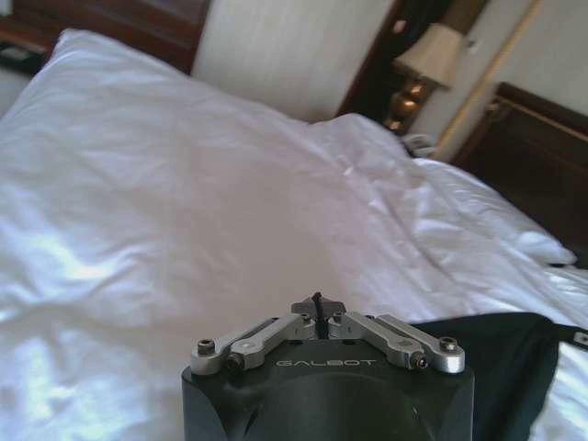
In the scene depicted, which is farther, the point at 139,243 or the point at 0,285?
the point at 139,243

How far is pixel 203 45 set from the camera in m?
2.968

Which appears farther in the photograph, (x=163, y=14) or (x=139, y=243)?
(x=163, y=14)

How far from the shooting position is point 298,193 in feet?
3.161

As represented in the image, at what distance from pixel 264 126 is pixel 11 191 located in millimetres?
888

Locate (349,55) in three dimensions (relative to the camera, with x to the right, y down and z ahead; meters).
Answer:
(0.502, -1.572, 3.347)

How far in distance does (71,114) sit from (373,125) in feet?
4.141

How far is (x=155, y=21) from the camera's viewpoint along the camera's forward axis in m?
2.425

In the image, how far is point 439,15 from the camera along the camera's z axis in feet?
9.088

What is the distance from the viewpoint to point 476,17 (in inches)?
91.46

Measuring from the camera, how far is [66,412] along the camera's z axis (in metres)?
0.338

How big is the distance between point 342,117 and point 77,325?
143.7 centimetres

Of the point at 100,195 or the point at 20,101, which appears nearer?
the point at 100,195

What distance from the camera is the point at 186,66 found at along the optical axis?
2647mm

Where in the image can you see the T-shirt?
[515,363]

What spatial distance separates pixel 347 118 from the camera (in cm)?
161.6

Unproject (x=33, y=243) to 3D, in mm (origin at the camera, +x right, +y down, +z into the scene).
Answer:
(-347, 24, 475)

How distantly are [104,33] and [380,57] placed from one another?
223.1 cm
